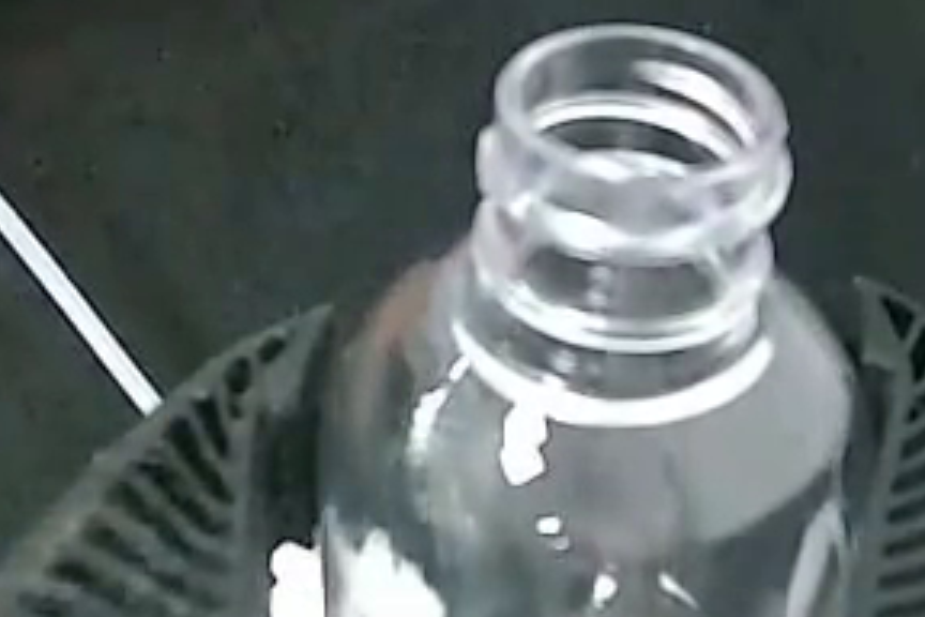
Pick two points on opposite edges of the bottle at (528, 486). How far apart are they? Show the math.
True span ~ 4.0 cm
Edge pixels: (325, 486), (839, 486)
Span in the image = 839 - 325 = 514 px
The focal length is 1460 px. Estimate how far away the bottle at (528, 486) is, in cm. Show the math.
Distance = focal length * true span / span in the image = 1460 * 4.0 / 514 = 11.4 cm
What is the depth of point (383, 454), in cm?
11.2
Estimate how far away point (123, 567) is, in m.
0.099
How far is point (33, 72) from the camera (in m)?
0.220
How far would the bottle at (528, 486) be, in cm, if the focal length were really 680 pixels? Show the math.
Distance = focal length * true span / span in the image = 680 * 4.0 / 514 = 5.3 cm
